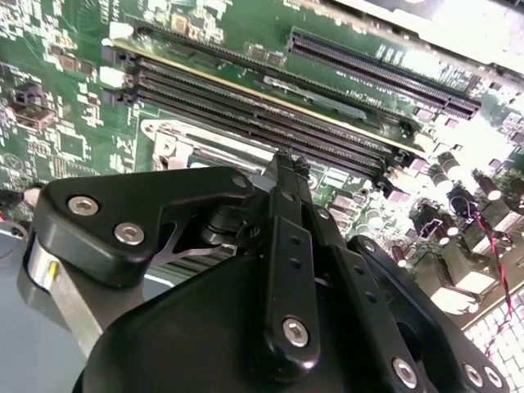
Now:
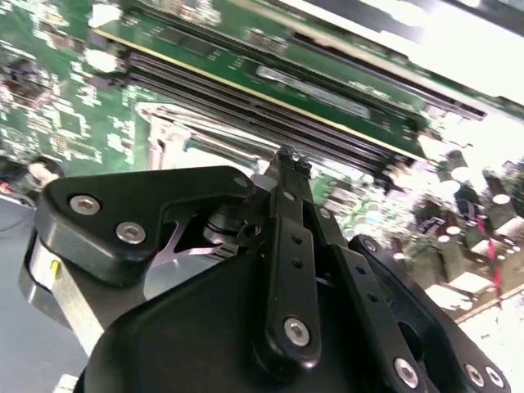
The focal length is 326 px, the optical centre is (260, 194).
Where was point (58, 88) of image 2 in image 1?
[62, 111]
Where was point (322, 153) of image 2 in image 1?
[322, 161]
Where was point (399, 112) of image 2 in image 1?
[393, 116]
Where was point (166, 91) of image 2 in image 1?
[171, 106]
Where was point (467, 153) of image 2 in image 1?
[457, 154]
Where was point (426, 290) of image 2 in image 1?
[432, 296]
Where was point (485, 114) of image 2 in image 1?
[473, 113]
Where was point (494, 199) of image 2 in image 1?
[489, 196]
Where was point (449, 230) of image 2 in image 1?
[448, 231]
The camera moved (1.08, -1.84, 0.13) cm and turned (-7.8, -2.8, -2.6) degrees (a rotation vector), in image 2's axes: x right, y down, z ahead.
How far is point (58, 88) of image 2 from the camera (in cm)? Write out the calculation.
Same point in image 1: (62, 111)
Lens distortion: small
With the camera's turn undone = (62, 111) rotated by (7.8, 2.8, 2.6) degrees = (80, 56)
Shift in y = 56 - 88 = -32 px
Pixels from centre = 56 - 194 = -138 px
Depth = (focal length * move down - pixels from centre * move ahead) / shift = (326 * (-1.84) - (-138) * 0.13) / (-32) = (-599.84 - (-17.94)) / (-32) = -581.9 / (-32) = 18.2 cm
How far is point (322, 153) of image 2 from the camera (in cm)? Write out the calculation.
Same point in image 1: (322, 161)
Lens distortion: small
With the camera's turn undone = (322, 161) rotated by (7.8, 2.8, 2.6) degrees = (343, 118)
Shift in y = 118 - 153 = -35 px
Pixels from centre = 118 - 194 = -76 px
Depth = (focal length * move down - pixels from centre * move ahead) / shift = (326 * (-1.84) - (-76) * 0.13) / (-35) = (-599.84 - (-9.88)) / (-35) = -589.96 / (-35) = 16.9 cm
